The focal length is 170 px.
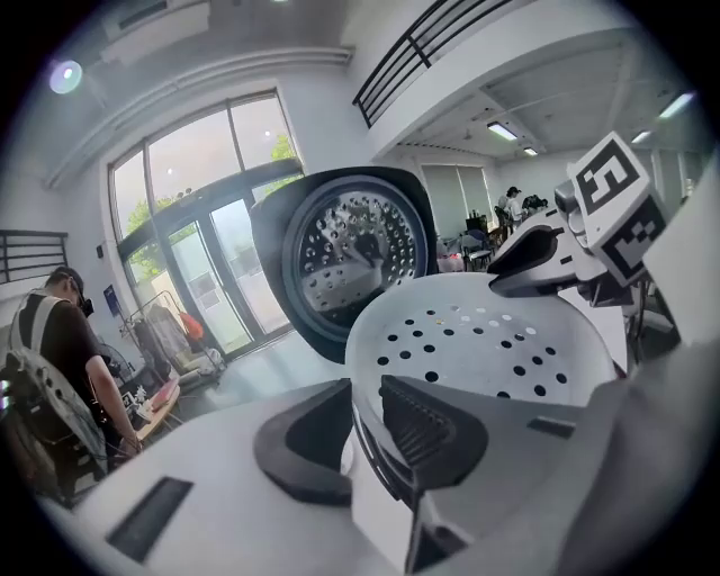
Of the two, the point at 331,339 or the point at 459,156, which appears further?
the point at 459,156

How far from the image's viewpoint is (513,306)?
6.37 inches

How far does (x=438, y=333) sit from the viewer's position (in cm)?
15.0

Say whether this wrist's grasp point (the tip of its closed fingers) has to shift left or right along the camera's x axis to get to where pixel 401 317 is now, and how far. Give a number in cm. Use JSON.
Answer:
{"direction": "right", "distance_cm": 2.7}

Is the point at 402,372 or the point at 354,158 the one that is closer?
the point at 402,372

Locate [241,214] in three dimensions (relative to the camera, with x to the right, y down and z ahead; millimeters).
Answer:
(-1933, -1224, 2193)

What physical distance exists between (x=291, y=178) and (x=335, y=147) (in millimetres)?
897

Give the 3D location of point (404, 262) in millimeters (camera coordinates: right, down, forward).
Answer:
(65, -47, 267)

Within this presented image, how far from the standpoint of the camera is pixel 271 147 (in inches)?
83.20

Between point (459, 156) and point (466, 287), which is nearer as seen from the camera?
point (466, 287)

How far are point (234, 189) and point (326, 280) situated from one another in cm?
314.5

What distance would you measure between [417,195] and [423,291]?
0.542 feet

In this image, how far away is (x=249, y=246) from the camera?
7.702ft

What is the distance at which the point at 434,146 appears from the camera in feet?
9.798

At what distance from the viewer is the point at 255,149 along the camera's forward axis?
2014 millimetres

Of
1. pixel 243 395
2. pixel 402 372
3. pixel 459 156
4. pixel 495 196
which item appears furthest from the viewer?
pixel 495 196

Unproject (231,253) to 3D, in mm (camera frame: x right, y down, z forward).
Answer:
(-2091, -602, 2238)

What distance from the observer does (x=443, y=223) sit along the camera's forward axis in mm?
3577

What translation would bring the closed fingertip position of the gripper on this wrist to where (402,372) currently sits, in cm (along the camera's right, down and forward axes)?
(2.3, 1.4, 2.1)

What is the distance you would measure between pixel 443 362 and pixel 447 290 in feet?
0.240

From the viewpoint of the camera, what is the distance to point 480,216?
3.395 m

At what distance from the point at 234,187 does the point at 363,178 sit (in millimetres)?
3135

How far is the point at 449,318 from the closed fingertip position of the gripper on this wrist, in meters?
0.093

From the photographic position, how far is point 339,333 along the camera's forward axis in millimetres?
225

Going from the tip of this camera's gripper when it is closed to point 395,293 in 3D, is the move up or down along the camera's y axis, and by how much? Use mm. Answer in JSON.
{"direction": "up", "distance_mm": 52}

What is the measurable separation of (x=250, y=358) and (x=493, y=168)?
8.371 meters

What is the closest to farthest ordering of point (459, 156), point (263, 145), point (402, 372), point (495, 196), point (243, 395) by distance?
point (402, 372)
point (243, 395)
point (263, 145)
point (459, 156)
point (495, 196)
